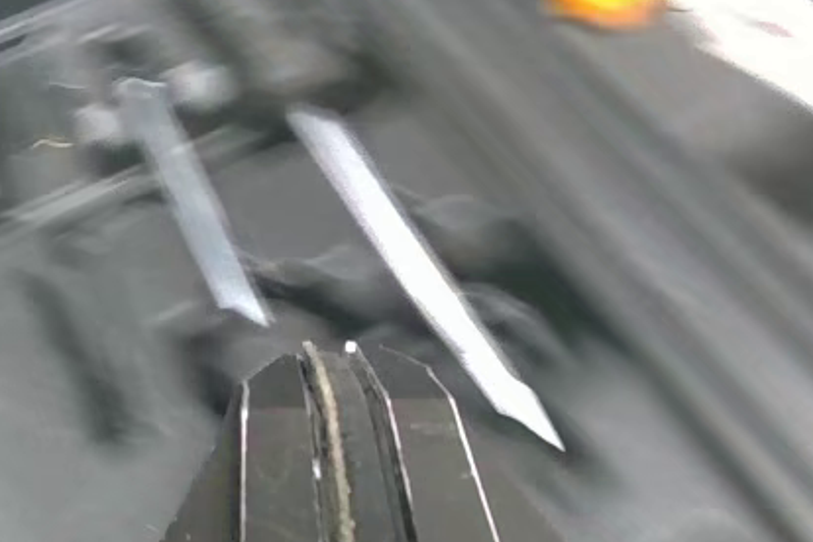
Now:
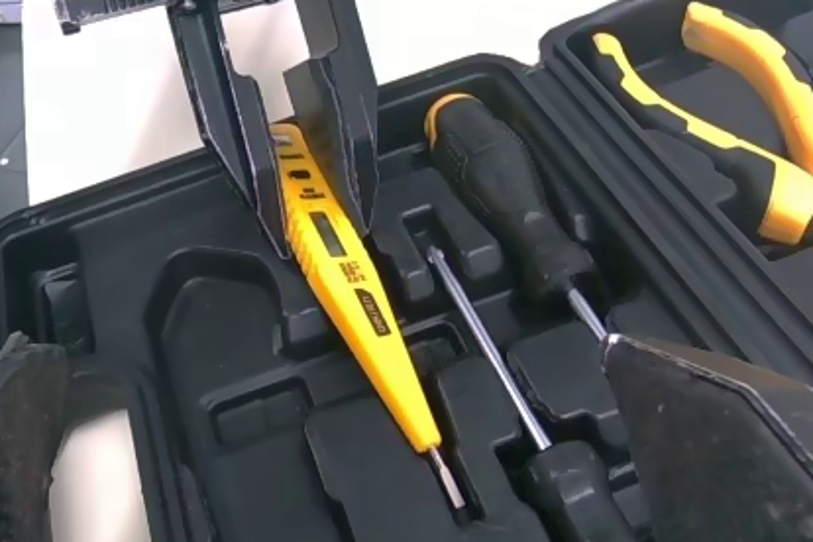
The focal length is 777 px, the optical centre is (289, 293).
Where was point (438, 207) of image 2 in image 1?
[156, 29]
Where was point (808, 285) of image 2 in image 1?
[630, 64]
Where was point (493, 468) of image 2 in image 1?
[178, 362]
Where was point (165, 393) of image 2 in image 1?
out of view
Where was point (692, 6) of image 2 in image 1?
out of view
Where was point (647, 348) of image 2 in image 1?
on the gripper
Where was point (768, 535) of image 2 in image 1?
on the gripper
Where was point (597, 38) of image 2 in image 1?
out of view
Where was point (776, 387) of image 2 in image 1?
on the gripper
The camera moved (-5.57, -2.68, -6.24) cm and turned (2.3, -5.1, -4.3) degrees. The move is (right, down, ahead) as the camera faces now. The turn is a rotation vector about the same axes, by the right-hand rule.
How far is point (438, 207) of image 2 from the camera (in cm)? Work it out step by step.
In image 1: (156, 29)
Lens distortion: small
With the camera's turn undone = (156, 29) rotated by (-2.3, 5.1, 4.3) degrees = (246, 59)
Disparity in x = 246 - 438 = -192 px
Pixels from centre = 246 - 289 = -43 px
Depth = (focal length * move right - pixels from centre * move ahead) / disparity = (777 * (-5.57) - (-43) * (-6.24)) / (-192) = (-4327.89 - 268.32) / (-192) = -4596.21 / (-192) = 23.9 cm
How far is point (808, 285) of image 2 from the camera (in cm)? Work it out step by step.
In image 1: (630, 64)
Lens distortion: small
With the camera's turn undone = (630, 64) rotated by (-2.3, 5.1, 4.3) degrees = (728, 118)
Disparity in y = 118 - 285 = -167 px
Pixels from centre = 118 - 293 = -175 px
Depth = (focal length * move down - pixels from centre * move ahead) / disparity = (777 * (-2.68) - (-175) * (-6.24)) / (-167) = (-2082.36 - 1092) / (-167) = -3174.36 / (-167) = 19.0 cm
